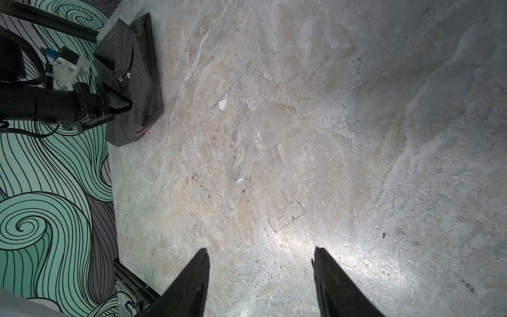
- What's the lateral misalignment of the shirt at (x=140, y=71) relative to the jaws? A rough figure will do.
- left 10 in
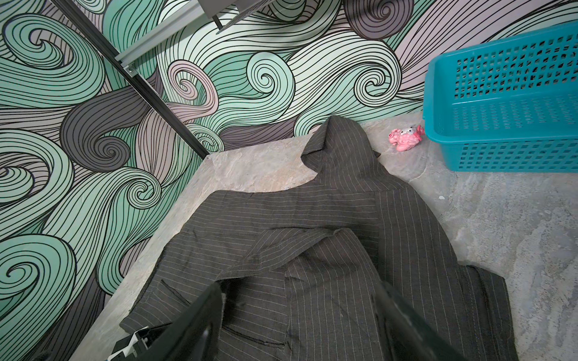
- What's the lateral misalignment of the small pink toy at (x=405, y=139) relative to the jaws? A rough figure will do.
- right 9 in
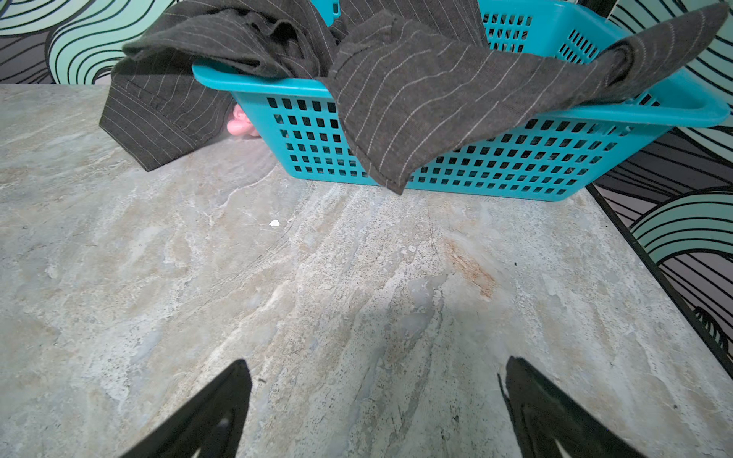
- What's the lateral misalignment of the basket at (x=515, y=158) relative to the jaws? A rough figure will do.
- right 4 in
